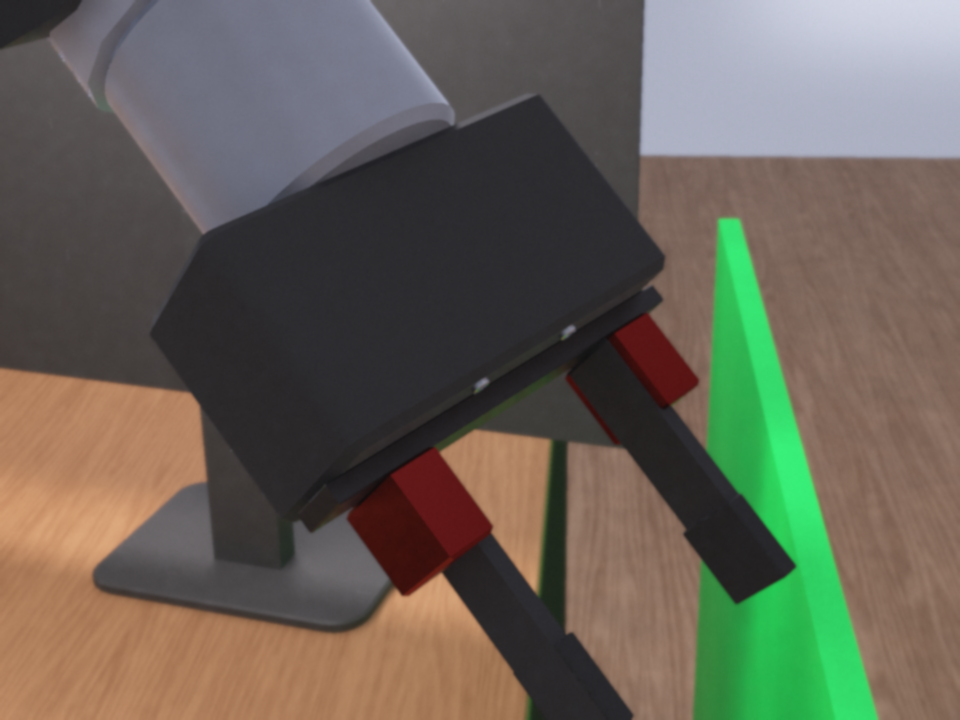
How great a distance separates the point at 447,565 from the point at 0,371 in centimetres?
120.4

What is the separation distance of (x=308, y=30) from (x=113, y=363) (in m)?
0.757

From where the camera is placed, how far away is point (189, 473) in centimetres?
123.3

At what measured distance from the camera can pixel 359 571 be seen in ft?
3.482

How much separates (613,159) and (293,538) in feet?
1.270

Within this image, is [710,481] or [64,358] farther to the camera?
[64,358]

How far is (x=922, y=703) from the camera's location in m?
2.066

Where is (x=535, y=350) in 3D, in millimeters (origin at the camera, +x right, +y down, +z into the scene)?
(14, -2, 372)

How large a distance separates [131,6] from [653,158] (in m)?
4.619

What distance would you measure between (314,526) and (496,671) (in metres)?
0.641

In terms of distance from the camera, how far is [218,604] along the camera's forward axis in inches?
40.33

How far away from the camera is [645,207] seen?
4360mm

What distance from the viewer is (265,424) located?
0.344m

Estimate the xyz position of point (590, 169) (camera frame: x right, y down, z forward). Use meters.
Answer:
(0.031, -0.053, 0.400)

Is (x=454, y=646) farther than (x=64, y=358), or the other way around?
(x=64, y=358)

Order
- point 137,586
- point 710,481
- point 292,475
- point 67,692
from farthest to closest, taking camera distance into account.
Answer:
point 137,586 > point 67,692 > point 710,481 > point 292,475

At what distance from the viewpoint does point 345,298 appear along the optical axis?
0.340 meters

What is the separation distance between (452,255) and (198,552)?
776 mm

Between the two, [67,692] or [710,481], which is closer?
[710,481]

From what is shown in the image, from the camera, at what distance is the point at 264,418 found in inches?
13.50

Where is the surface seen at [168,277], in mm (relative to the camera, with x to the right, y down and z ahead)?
(-223, -59, 1031)

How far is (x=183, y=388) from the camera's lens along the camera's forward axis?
106.4cm

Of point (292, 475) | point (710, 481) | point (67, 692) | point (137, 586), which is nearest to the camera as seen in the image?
point (292, 475)
